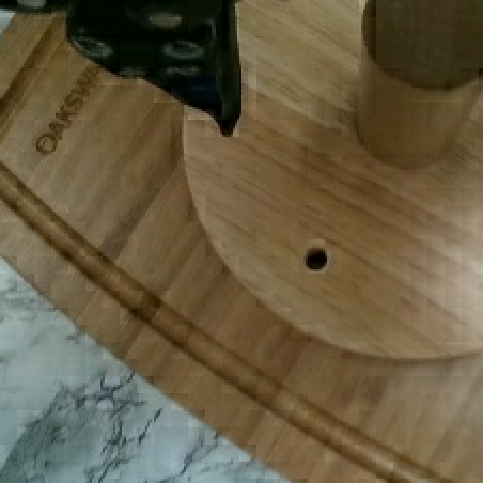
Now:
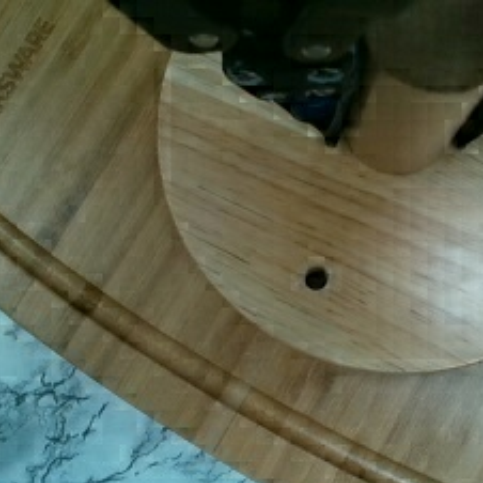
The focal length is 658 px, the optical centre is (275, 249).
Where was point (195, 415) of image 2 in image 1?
[247, 423]
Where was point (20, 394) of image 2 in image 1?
[80, 397]
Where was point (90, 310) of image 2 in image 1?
[149, 318]
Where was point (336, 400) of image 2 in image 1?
[385, 412]
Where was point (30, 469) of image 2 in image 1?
[88, 470]
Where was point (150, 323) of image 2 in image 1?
[205, 332]
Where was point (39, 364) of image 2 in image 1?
[99, 368]
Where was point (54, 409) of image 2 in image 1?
[112, 413]
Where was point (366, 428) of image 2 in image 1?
[414, 442]
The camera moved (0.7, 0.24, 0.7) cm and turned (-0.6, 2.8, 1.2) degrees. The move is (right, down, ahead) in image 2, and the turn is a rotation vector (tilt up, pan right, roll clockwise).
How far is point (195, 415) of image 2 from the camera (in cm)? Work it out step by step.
Same point in image 1: (247, 423)
Lens distortion: small
Corrected for the turn = (247, 423) rotated by (0.6, -2.8, -1.2) degrees = (218, 417)
Parallax in x = 218 − 195 = 23 px
Pixels from centre = 218 − 275 = -57 px
Depth = (focal length × move right − pixels from centre × move ahead) / parallax = (658 × 0.7 − (-57) × 0.7) / 23 = (460.6 − (-39.9)) / 23 = 500.5 / 23 = 21.8 cm
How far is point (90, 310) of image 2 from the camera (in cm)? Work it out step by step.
Same point in image 1: (149, 318)
Lens distortion: small
Corrected for the turn = (149, 318) rotated by (0.6, -2.8, -1.2) degrees = (117, 315)
Parallax in x = 117 − 90 = 27 px
Pixels from centre = 117 − 275 = -158 px
Depth = (focal length × move right − pixels from centre × move ahead) / parallax = (658 × 0.7 − (-158) × 0.7) / 27 = (460.6 − (-110.6)) / 27 = 571.2 / 27 = 21.2 cm
